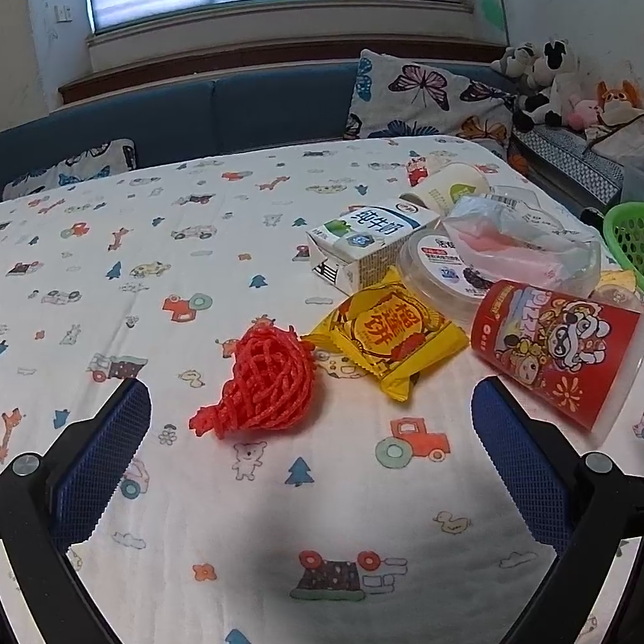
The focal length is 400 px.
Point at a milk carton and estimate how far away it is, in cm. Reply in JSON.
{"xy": [353, 247], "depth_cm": 30.8}
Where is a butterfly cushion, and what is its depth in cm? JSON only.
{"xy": [400, 96], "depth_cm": 119.1}
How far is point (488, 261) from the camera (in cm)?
28.3
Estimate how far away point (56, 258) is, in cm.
42.1
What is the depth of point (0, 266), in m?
0.418
